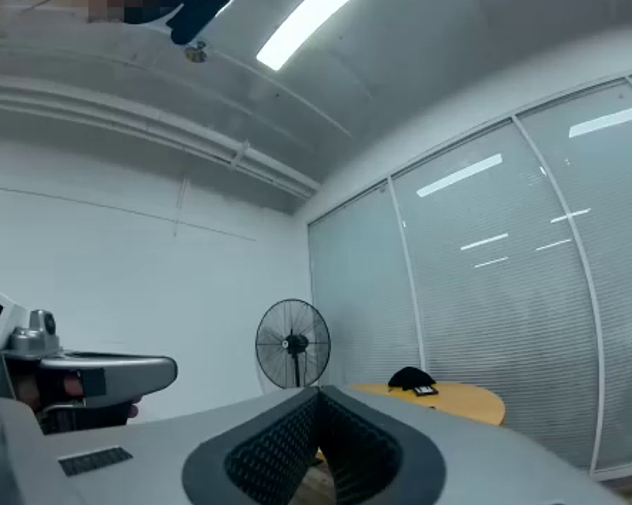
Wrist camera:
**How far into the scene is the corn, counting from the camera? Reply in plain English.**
I can't spot any corn.

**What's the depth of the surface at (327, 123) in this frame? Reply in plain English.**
Depth: 2.5 meters.

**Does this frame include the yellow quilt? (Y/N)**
N

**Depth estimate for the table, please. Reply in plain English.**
It's 0.7 meters away.

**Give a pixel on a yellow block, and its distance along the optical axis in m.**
The camera can't see the yellow block from here.

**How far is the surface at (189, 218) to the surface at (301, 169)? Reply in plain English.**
About 1.6 meters.

